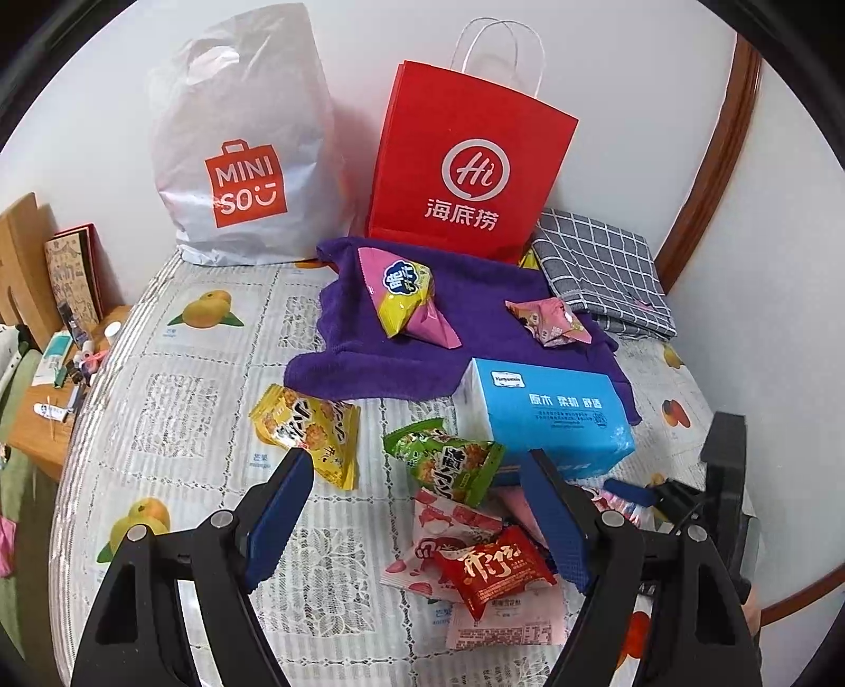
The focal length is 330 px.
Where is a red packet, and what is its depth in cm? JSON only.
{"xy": [485, 573], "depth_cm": 16.4}
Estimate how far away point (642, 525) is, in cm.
24.1
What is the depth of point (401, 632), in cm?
15.7
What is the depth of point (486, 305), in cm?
40.7
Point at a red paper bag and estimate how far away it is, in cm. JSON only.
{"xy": [470, 154], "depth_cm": 31.9}
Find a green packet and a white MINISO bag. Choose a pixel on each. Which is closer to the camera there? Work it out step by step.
Green packet: at (459, 468), depth: about 20.7 cm
White MINISO bag: at (247, 163), depth: about 26.1 cm
Depths: 20.7 < 26.1
Answer: green packet
